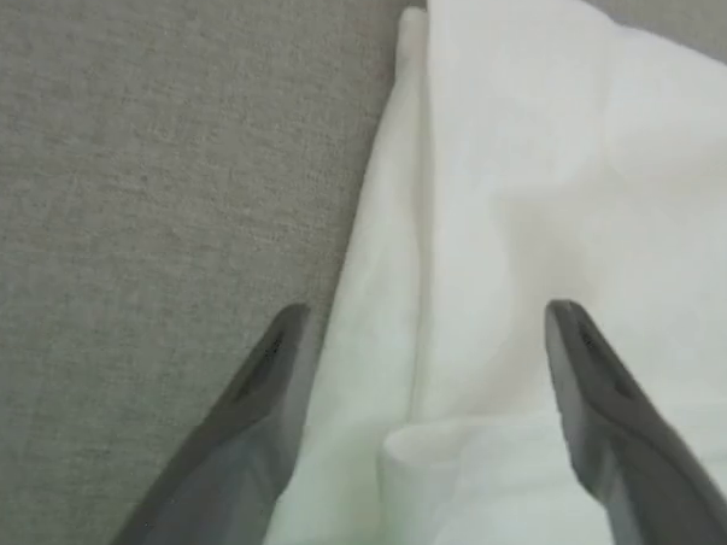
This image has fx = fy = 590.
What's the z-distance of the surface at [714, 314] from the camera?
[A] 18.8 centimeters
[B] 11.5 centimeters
A
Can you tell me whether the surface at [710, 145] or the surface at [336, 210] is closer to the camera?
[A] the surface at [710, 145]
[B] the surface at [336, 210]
B
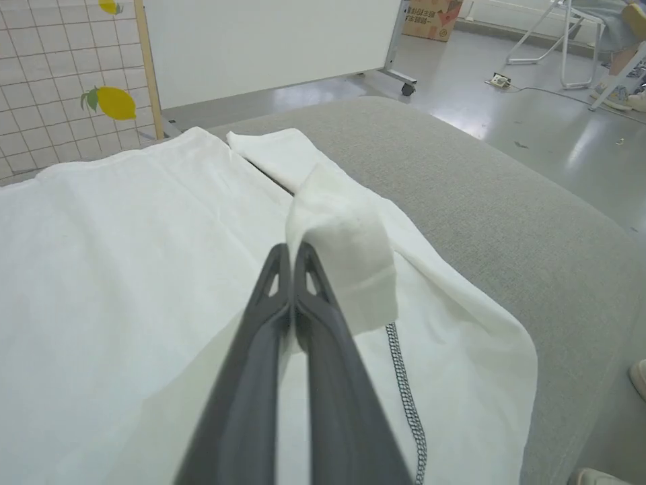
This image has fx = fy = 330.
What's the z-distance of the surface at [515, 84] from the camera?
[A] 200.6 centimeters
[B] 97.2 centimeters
A
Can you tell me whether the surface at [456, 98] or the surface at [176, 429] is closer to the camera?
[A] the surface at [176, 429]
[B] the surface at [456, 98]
A
